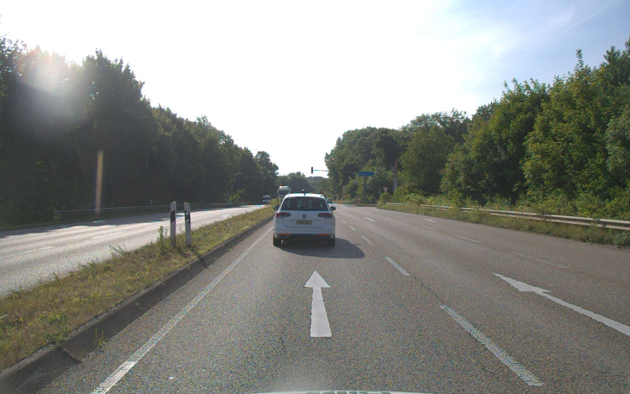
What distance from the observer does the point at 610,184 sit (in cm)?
2342

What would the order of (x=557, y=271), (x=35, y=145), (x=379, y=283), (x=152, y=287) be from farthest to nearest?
(x=35, y=145), (x=557, y=271), (x=379, y=283), (x=152, y=287)

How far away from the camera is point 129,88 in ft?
165

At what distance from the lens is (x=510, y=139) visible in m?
32.1

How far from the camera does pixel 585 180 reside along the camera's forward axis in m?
23.1

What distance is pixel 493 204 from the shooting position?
2904cm

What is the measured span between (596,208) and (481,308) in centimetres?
1725

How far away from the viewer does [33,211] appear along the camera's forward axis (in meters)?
34.6

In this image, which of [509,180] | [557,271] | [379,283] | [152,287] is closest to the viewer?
[152,287]

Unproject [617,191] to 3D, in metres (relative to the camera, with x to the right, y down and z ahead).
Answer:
(11.02, -0.19, 19.19)

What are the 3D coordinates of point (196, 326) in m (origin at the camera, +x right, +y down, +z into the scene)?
(-1.36, 1.41, 6.12)

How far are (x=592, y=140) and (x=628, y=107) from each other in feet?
12.2

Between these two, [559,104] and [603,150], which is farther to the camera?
[559,104]

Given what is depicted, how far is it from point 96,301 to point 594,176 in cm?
2215

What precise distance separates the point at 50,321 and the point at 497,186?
31.4 m

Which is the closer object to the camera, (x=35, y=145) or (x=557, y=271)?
(x=557, y=271)

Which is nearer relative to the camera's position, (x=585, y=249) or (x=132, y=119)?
(x=585, y=249)

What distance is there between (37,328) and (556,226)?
19.5 meters

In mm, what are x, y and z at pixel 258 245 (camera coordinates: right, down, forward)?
(-1623, 1320, 15092)

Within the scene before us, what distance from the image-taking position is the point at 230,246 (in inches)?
572

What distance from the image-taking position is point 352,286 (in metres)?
8.81

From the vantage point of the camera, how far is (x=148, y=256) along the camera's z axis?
1081 cm

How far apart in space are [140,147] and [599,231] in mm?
42804
